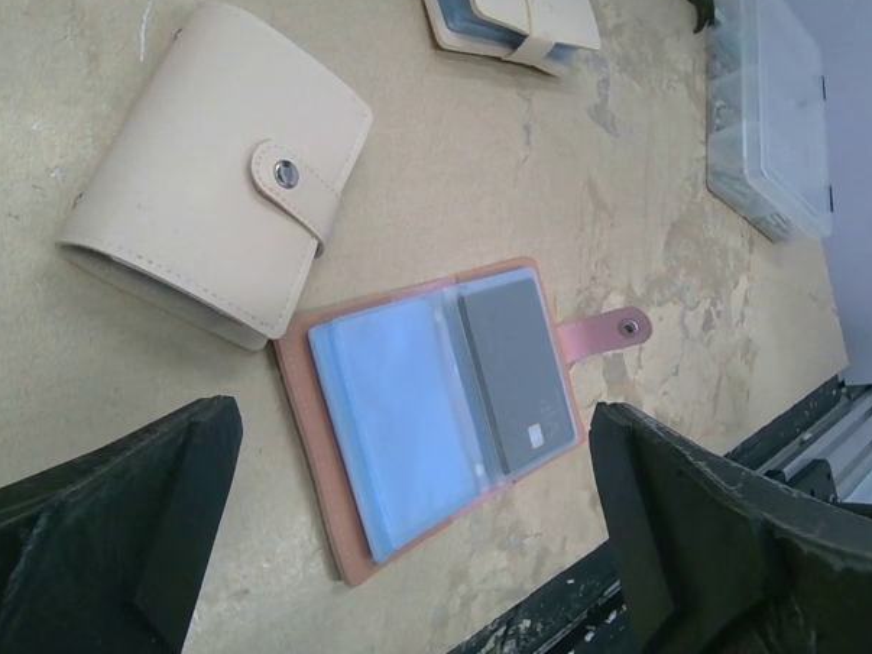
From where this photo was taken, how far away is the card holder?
~9.3 inches.

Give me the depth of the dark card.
~12.0 inches.

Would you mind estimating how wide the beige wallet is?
~2.9 inches.

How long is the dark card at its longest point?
~3.7 inches.

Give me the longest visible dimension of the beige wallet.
~4.2 inches.

